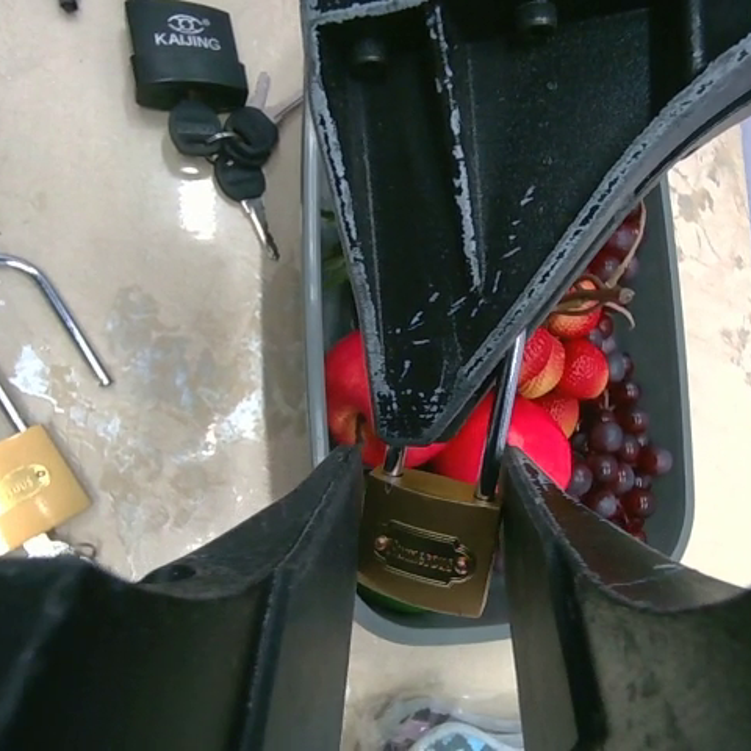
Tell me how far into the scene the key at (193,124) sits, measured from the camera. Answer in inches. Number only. 12.6
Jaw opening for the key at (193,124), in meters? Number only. 0.027
